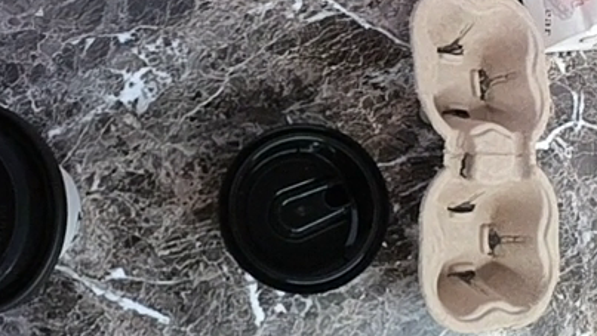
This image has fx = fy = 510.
Q1. the black lid located at x=302, y=202, width
In cm, please. Tell me briefly.
A1. 8.9 cm or so.

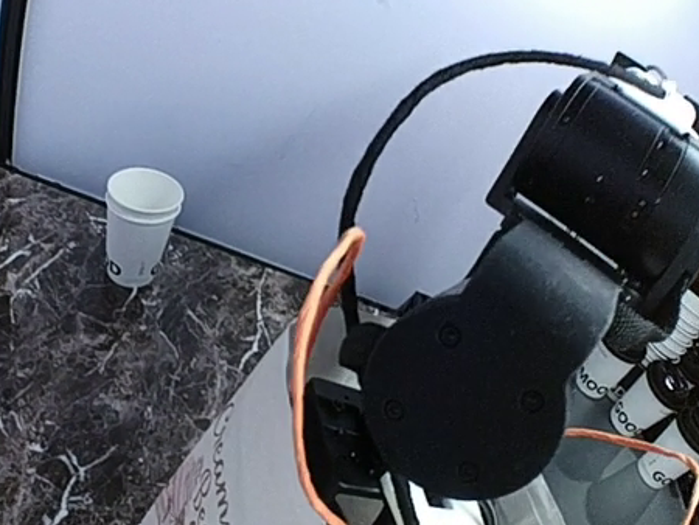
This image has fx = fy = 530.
Q2. the lidless white cup located at x=145, y=198, width
In cm, please. Tell me briefly.
A2. 7.4 cm or so.

